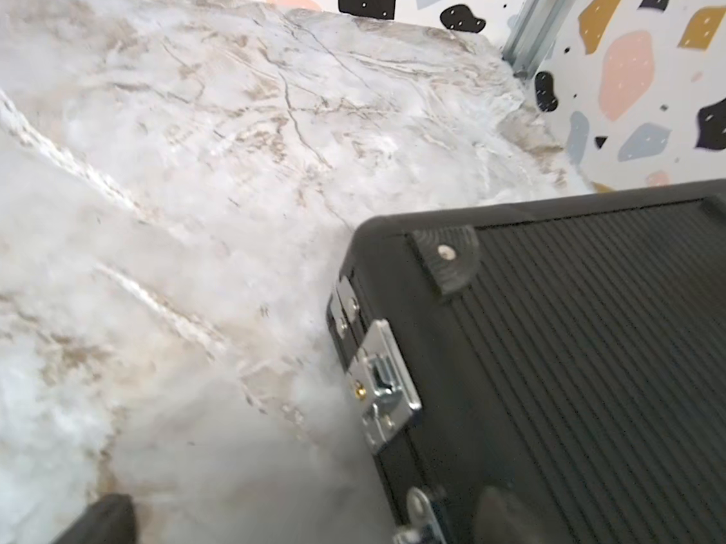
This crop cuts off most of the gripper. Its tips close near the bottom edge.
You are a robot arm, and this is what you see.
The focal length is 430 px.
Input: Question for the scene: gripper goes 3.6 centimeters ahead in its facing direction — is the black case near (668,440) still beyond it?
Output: no
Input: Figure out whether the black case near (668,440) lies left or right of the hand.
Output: right
